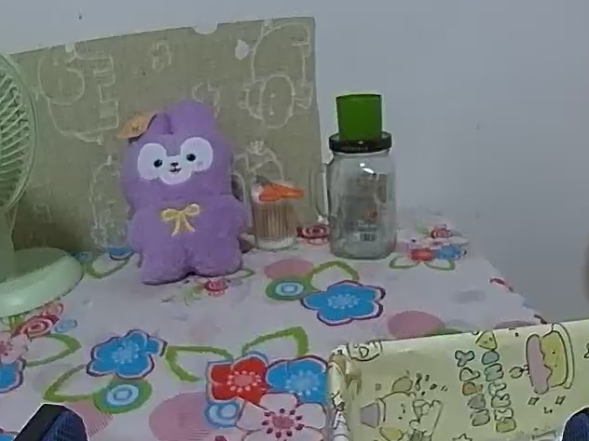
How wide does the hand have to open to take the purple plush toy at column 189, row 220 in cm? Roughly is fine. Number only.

12

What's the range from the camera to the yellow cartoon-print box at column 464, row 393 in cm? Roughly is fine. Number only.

32

